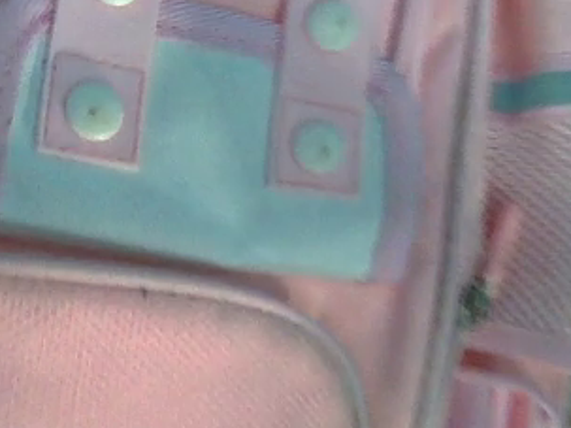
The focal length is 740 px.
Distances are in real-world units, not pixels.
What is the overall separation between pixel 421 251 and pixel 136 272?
8.4 cm

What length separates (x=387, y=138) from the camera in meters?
0.201

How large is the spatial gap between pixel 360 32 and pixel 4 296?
0.375ft

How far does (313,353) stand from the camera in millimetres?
186

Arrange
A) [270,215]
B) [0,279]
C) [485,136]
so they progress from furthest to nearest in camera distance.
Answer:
[485,136] → [270,215] → [0,279]

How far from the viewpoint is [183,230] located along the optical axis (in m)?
0.172

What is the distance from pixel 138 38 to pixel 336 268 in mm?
76

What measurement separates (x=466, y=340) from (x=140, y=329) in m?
0.100

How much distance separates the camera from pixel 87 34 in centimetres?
16.1

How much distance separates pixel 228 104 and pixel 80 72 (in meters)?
0.038

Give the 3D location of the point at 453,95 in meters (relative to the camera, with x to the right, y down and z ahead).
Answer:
(0.048, -0.034, 0.219)

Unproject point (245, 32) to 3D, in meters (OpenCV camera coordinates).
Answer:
(-0.010, -0.045, 0.183)

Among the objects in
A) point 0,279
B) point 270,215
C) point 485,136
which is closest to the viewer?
point 0,279

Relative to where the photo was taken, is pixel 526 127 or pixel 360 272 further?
pixel 526 127

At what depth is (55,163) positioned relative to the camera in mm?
158

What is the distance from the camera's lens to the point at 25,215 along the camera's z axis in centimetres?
15.5

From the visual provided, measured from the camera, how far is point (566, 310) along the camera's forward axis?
8.74 inches

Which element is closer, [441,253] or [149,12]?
[149,12]

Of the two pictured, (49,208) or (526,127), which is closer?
(49,208)

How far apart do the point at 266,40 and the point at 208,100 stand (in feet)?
0.075

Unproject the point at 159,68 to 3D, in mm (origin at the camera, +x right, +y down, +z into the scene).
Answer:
(-30, -34, 172)

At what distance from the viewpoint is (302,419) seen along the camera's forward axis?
0.603ft

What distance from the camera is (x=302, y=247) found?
188 millimetres
